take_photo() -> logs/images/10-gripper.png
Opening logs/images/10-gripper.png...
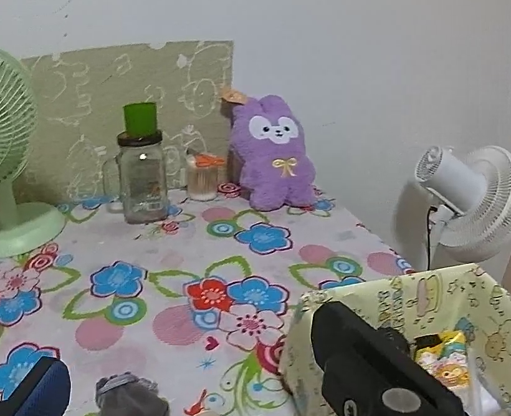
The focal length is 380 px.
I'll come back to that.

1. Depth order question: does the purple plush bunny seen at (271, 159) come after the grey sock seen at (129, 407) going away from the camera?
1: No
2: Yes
2
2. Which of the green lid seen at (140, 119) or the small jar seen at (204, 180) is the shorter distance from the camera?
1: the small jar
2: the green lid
2
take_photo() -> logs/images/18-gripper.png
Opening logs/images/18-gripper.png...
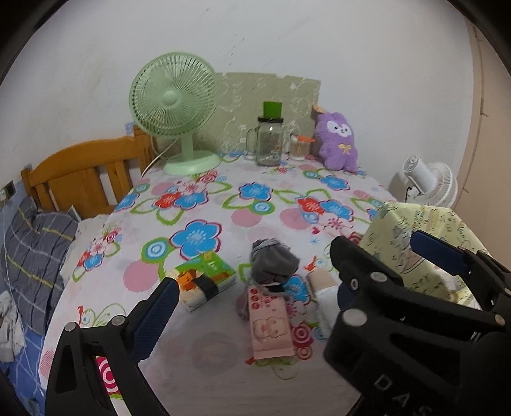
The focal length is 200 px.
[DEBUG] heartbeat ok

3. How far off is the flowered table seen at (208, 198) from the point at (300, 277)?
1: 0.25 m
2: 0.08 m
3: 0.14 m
1
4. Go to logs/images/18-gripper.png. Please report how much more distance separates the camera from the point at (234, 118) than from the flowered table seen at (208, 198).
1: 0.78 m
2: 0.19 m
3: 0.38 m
2
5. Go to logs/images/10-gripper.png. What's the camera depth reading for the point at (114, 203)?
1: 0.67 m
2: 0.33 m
1
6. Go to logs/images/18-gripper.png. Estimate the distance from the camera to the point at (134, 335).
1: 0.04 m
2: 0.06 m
2
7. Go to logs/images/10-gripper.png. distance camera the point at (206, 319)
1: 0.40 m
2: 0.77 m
1
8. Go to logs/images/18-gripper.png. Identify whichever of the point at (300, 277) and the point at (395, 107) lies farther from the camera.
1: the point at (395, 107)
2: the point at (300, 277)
1
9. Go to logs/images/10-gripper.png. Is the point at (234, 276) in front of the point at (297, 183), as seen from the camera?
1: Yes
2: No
1
